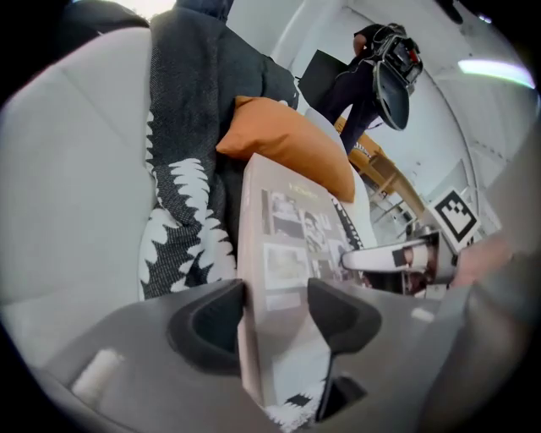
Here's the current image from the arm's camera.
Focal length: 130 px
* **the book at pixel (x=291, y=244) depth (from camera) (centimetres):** 11.5
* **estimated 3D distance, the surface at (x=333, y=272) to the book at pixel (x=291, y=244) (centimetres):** 6.1
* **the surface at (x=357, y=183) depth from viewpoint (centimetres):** 44.3
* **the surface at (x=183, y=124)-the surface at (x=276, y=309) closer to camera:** surface at (x=276, y=309)
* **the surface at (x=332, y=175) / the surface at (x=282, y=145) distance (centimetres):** 13.6
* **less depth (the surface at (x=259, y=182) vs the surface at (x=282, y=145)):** surface at (x=259, y=182)
